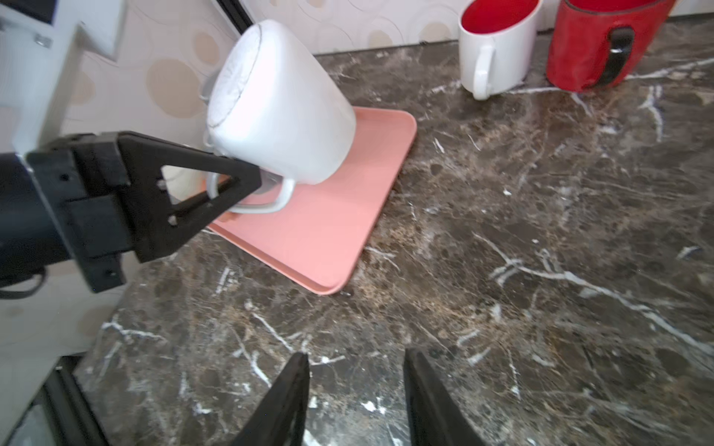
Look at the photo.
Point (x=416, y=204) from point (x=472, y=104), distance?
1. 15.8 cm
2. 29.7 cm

1

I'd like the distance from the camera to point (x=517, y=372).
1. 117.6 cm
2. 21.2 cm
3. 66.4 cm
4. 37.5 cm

2

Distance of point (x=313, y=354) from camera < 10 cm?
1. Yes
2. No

2

